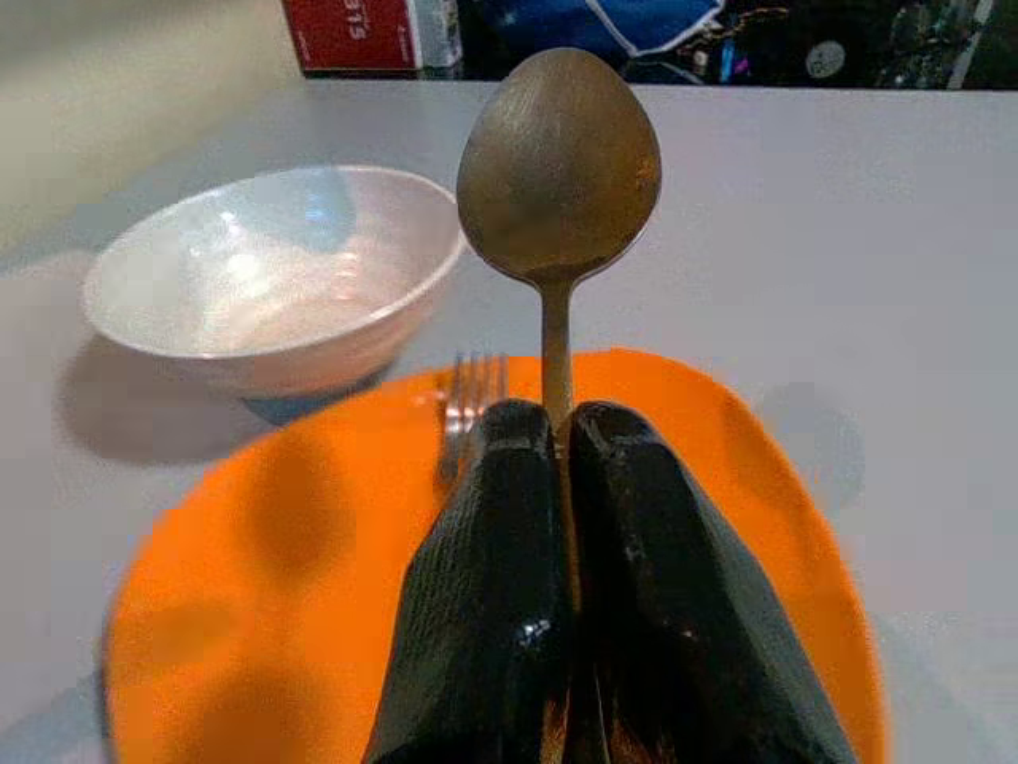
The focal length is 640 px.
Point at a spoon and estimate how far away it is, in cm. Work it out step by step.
Position in the image: (555, 177)
Edges: (458, 197), (613, 259)
Apparent size = √((613 − 458)² + (259 − 197)²) = 167 px
Real size ≈ 3.6 cm
Depth = focal length × real size ÷ apparent size = 640 × 3.6 ÷ 167 = 13.8 cm
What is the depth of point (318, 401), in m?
0.272
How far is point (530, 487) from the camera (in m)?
0.070
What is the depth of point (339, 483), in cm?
23.4
